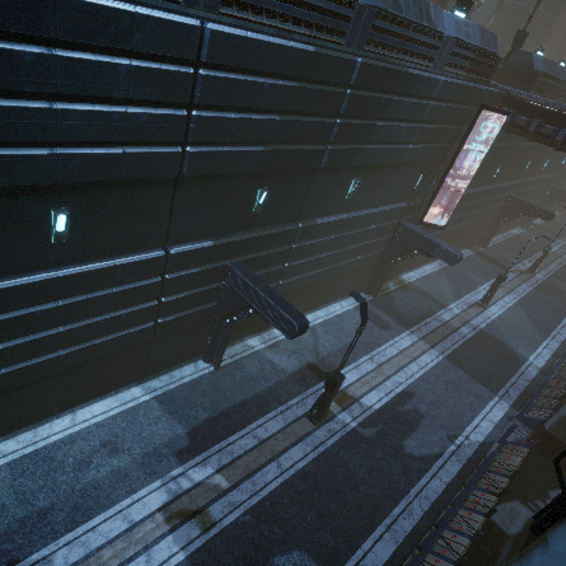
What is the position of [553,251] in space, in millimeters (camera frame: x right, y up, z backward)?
(26185, 3148, -42815)

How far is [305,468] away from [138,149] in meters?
11.6

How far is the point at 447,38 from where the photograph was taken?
16.6 meters

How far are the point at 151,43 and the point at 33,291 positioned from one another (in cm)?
636

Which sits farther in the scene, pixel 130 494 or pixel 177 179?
pixel 130 494

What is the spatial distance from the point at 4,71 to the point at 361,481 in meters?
15.3

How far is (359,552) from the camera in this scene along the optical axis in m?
12.6

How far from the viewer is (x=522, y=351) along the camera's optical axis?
25.1 m

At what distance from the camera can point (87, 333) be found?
11.5 meters

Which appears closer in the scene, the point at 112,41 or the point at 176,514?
the point at 112,41

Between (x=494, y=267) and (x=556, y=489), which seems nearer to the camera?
(x=556, y=489)

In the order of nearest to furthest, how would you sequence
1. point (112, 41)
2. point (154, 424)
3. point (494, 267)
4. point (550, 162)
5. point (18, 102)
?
point (18, 102) → point (112, 41) → point (154, 424) → point (494, 267) → point (550, 162)

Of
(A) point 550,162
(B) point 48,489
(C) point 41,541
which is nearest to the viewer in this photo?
(C) point 41,541

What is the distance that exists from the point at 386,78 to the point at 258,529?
1527 cm

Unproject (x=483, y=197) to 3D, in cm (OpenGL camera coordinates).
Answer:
(1432, 619, -3107)

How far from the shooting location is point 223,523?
11954 mm

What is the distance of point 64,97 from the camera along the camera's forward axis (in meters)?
7.73

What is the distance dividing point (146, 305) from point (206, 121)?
593cm

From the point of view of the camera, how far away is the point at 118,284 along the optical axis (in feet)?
37.6

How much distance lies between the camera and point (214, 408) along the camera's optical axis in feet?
49.5

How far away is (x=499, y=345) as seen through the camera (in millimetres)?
24963

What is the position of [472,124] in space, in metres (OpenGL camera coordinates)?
(9.16, 7.84, -20.99)

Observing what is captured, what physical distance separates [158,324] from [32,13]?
9.37m
